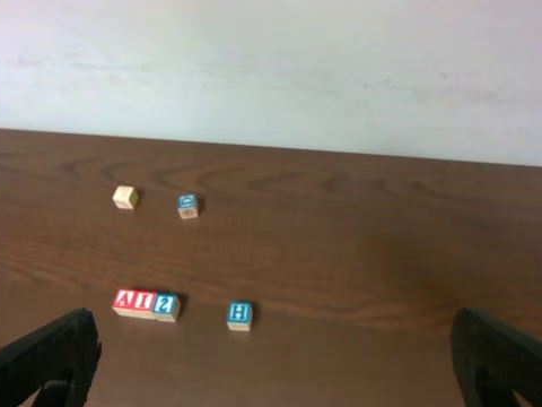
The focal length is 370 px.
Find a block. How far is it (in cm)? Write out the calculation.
Position in the image: (241, 306)
Endpoints: (239, 302), (239, 330)
Span in pixels = 330 − 302 = 28 px
Real span ≈ 3.8 cm
Distance from the camera = focal length × real span / span in pixels = 370 × 3.8 / 28 = 50.2 cm
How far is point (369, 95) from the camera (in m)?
0.658
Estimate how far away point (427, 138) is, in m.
0.705
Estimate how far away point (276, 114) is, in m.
0.722
